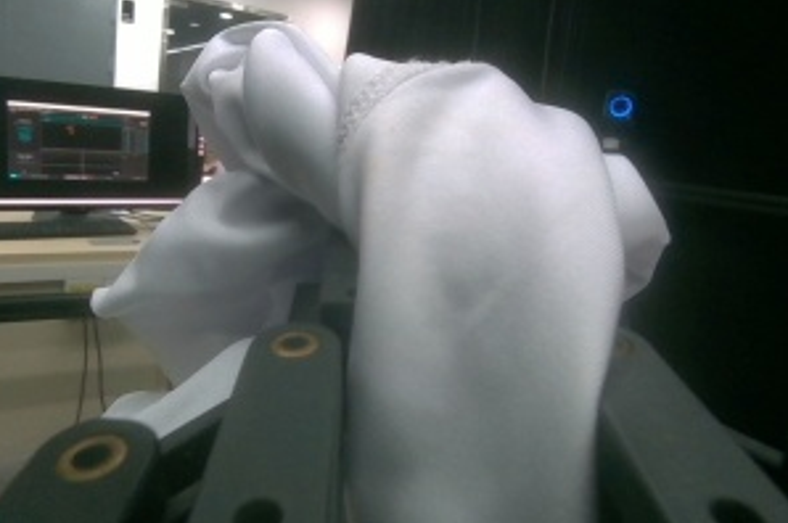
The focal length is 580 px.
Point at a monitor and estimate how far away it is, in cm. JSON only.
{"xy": [67, 146], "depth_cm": 156.7}
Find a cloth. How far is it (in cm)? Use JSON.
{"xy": [405, 157], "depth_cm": 7.8}
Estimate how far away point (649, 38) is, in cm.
139.5
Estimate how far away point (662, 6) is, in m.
1.364
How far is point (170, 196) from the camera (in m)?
1.737
